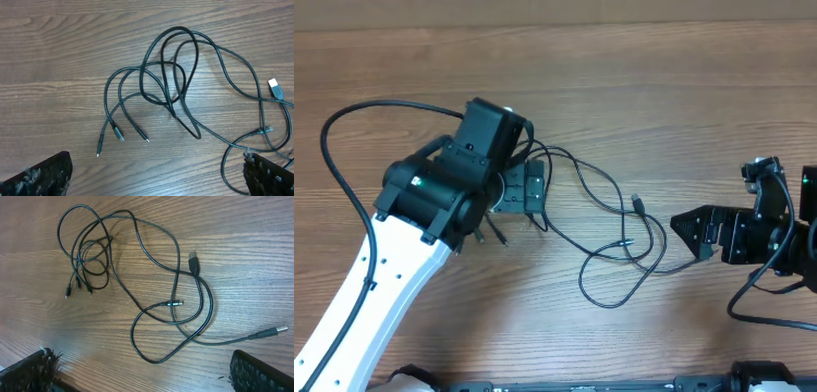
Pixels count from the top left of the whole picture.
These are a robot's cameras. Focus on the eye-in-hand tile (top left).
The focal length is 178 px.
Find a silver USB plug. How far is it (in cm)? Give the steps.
Location: (275, 88)
Edges: (271, 80), (281, 100)
Size in pixels = √((281 - 271)² + (100 - 80)²) = 22 px
Actual size ≈ 4.3 cm
Distance = focal length × actual size / size in pixels = 178 × 4.3 / 22 = 34.8 cm
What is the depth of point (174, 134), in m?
0.33
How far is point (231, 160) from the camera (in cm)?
33.5
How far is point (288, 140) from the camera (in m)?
0.34
